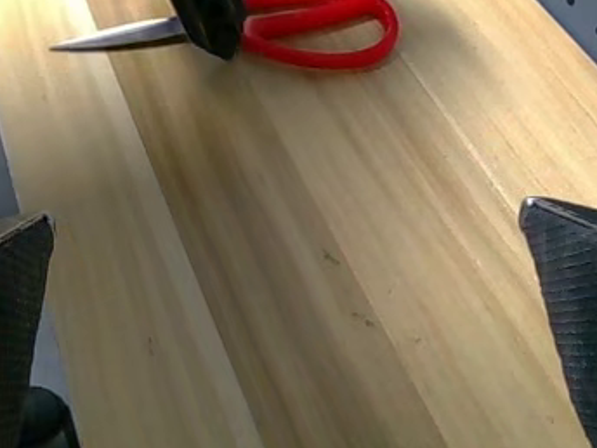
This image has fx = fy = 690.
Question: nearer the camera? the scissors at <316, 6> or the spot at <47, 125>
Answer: Should be the spot at <47, 125>.

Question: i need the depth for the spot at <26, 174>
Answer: The camera is 10.1 inches from the spot at <26, 174>.

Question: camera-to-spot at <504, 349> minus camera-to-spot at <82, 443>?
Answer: by 1.9 inches

